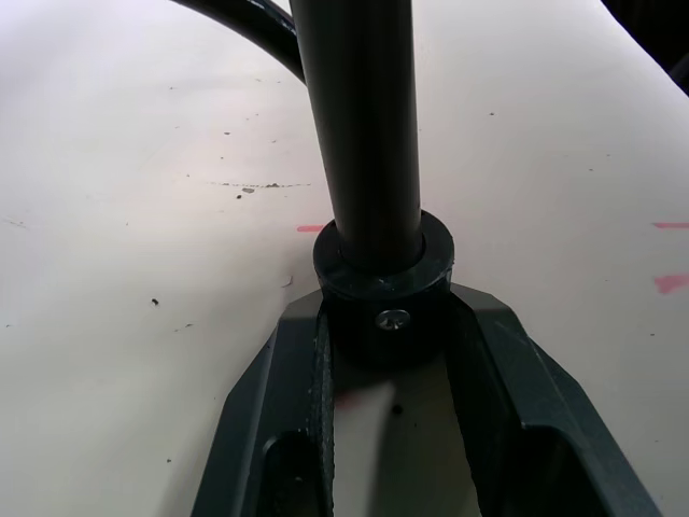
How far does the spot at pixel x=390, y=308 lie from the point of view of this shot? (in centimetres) 7.6 cm
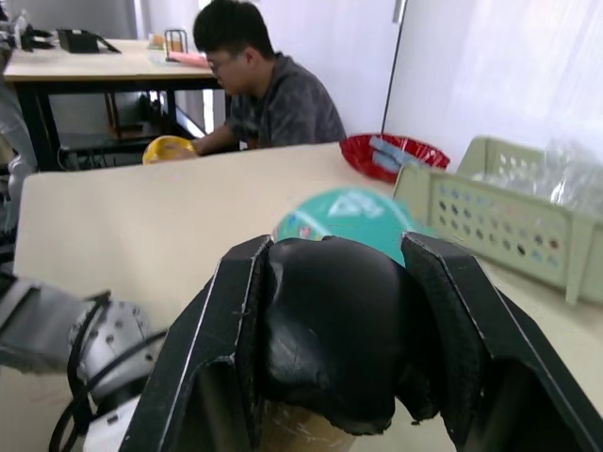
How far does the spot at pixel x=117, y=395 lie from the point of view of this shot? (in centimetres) 25.2 cm
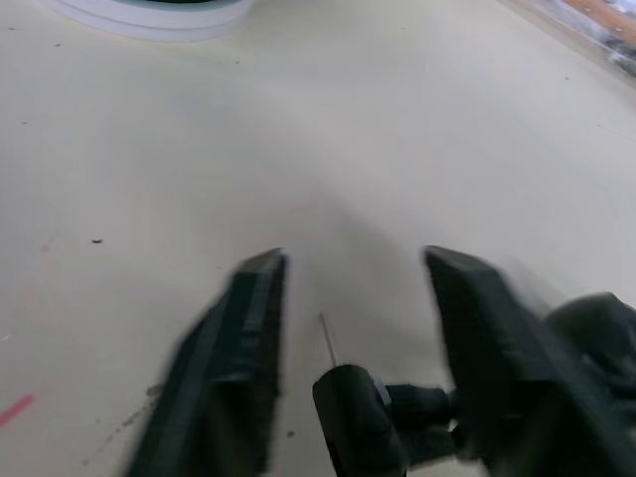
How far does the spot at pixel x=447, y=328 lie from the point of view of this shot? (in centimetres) 8.5 cm
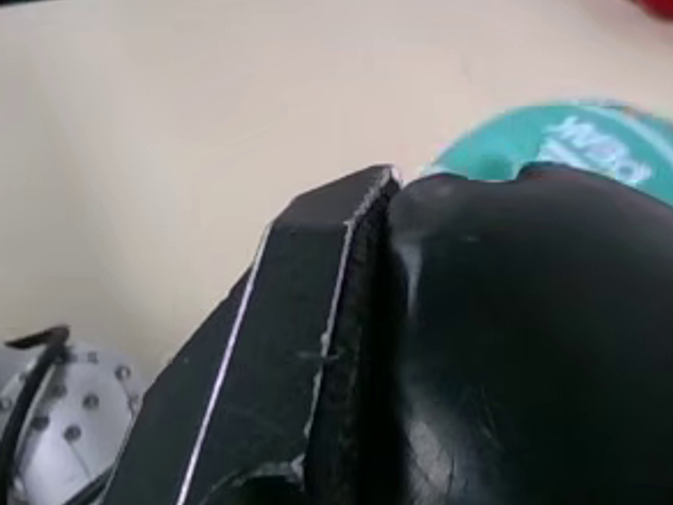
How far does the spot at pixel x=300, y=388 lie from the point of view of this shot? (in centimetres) 6.3 cm
